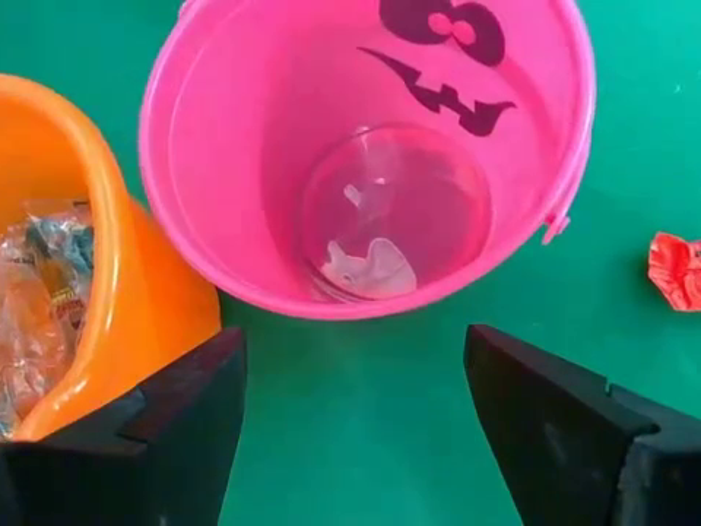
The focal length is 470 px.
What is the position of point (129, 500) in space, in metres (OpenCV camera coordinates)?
(-0.025, 0.027, 0.051)

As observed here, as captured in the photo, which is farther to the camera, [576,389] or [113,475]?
[576,389]

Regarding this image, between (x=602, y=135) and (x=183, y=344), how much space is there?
228 millimetres

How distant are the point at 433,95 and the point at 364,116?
3.9 cm

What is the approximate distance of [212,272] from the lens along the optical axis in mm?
143

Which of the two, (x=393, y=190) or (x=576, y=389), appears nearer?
(x=576, y=389)

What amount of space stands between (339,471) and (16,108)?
0.210 meters

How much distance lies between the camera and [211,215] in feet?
0.599

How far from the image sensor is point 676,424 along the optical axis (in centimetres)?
6.5

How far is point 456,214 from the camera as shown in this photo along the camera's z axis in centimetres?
25.4

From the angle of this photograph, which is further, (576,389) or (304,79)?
(304,79)

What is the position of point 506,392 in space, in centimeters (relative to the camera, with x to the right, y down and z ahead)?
(2.9, 2.4, 8.9)

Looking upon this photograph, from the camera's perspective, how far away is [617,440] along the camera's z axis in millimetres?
63

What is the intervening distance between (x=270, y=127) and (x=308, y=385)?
133 millimetres

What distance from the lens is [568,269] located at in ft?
0.776

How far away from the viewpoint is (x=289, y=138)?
24.6 cm

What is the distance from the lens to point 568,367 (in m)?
0.085

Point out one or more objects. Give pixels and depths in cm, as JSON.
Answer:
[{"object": "pink bucket", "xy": [370, 146], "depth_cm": 27.2}]
